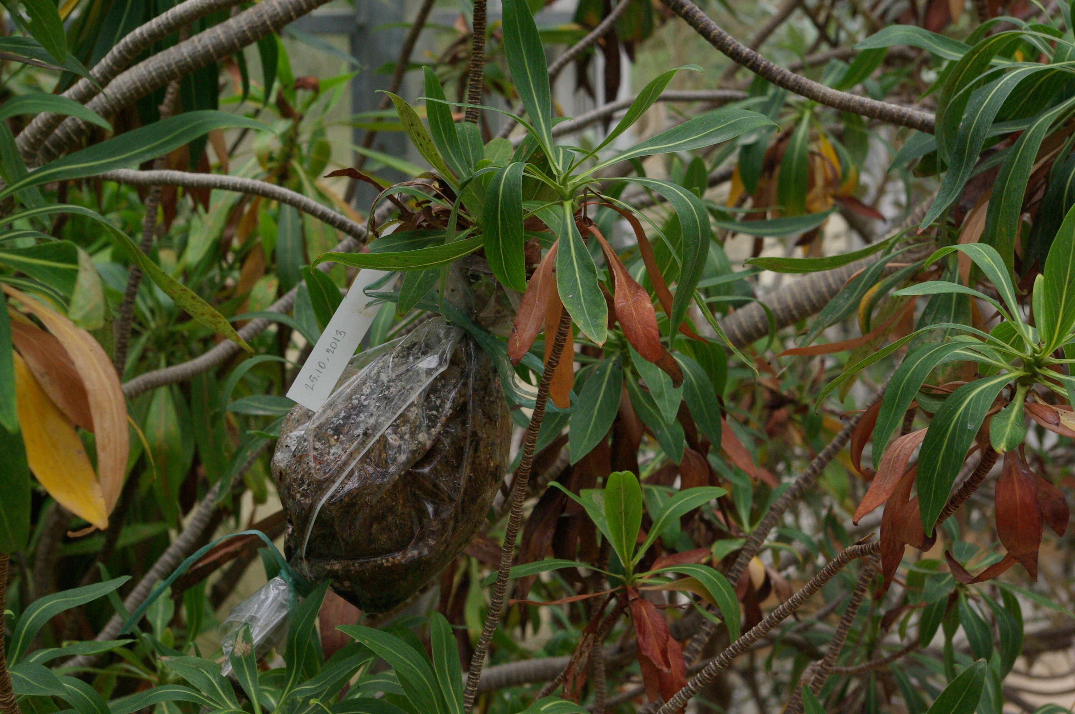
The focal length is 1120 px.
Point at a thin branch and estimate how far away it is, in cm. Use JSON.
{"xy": [515, 514], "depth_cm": 57.3}
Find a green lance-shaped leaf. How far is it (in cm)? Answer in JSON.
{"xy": [693, 133], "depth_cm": 57.0}
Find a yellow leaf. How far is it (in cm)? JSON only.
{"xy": [56, 451], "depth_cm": 58.3}
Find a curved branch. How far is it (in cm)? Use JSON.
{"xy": [239, 188], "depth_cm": 76.0}
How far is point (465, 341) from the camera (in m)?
0.631
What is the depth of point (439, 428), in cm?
60.5
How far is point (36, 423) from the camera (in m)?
0.585
